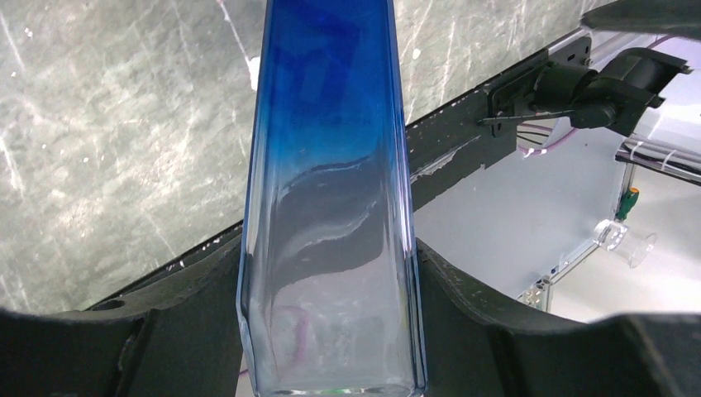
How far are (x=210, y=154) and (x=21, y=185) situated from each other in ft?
0.447

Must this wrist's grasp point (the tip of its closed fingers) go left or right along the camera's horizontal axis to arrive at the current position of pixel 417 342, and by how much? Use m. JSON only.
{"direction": "right", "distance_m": 0.027}

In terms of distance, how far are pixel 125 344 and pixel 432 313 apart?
0.078m

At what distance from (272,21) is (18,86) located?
21.0cm

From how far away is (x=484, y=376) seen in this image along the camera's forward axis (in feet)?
0.219

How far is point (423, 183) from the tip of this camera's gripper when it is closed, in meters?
0.336

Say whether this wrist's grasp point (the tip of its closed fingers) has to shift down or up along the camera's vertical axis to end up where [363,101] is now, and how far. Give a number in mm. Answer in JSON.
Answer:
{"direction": "up", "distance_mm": 56}

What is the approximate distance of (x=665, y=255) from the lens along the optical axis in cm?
89.9

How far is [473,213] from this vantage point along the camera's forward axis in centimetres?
55.3

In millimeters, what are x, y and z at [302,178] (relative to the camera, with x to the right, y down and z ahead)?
(-17, -8, 127)

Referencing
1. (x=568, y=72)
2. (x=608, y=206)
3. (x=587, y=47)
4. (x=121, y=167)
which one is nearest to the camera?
(x=121, y=167)

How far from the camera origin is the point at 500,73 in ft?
1.513

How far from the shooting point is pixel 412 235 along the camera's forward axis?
12.4 cm

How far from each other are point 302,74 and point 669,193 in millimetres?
974

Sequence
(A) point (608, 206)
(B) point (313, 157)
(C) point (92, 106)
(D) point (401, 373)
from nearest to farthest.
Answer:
(D) point (401, 373)
(B) point (313, 157)
(C) point (92, 106)
(A) point (608, 206)

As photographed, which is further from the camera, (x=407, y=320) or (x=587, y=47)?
(x=587, y=47)

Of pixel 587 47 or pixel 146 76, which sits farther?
pixel 587 47

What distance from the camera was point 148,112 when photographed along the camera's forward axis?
0.284 meters

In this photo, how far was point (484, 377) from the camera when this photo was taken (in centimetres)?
6.7

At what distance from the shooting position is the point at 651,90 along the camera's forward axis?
1.233ft

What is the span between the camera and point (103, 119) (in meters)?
0.271

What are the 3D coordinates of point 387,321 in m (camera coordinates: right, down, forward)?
(0.012, 0.038, 0.111)

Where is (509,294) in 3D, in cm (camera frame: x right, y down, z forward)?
(33.1, 19.5, 73.5)

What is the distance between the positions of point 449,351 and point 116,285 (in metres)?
0.343

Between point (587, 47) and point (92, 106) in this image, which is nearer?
point (92, 106)

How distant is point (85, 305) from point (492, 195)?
1.740ft

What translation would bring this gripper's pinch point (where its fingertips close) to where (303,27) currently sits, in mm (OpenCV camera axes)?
(-14, -92, 3)
